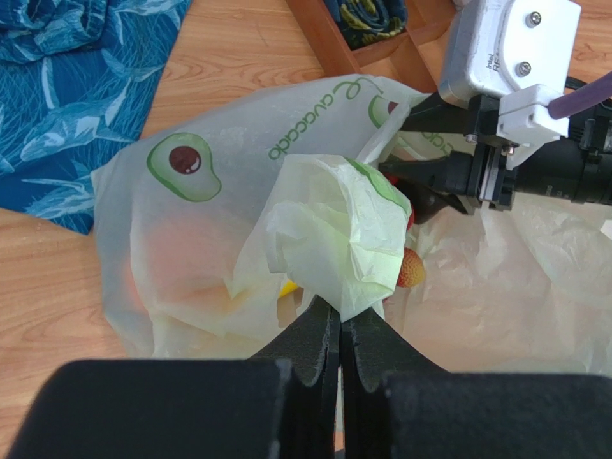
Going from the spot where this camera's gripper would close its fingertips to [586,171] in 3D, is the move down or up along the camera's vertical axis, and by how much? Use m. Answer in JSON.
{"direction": "up", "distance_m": 0.051}

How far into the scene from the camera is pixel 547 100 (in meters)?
0.15

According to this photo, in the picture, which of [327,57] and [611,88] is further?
[327,57]

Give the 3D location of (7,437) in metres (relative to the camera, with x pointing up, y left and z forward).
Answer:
(-0.148, 0.212, 0.311)

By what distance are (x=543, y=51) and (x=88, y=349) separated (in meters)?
0.36

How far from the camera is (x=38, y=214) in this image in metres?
0.33

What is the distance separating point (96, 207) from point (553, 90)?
12.66 inches

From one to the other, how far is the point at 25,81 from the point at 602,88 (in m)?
0.40

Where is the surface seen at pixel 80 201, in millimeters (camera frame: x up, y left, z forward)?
(21, 174, 336)

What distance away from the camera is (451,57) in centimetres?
18.3

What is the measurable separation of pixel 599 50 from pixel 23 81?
787 mm

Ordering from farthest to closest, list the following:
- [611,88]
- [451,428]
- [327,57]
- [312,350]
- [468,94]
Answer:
[327,57], [468,94], [611,88], [312,350], [451,428]

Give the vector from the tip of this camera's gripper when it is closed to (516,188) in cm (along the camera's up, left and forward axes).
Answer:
(4.5, -11.0, 8.4)

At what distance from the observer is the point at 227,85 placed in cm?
41.6

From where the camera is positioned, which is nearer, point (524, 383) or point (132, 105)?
point (524, 383)

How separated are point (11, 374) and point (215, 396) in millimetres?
365

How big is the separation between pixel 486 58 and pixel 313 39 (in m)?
0.33

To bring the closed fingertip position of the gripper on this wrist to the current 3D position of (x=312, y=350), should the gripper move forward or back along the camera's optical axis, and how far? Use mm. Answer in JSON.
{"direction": "back", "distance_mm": 64}

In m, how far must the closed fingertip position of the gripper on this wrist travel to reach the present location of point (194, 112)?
0.31

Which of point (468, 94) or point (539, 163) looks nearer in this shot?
point (468, 94)

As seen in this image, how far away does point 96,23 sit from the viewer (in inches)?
14.26

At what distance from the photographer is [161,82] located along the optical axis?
0.40m

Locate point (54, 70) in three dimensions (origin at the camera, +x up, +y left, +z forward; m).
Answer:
(0.129, 0.203, 0.355)

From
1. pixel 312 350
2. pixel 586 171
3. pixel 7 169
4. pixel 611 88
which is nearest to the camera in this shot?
pixel 312 350

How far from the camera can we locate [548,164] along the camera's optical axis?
211 mm

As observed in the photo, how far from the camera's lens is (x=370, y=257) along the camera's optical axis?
112 mm

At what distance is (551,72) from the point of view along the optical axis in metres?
0.16
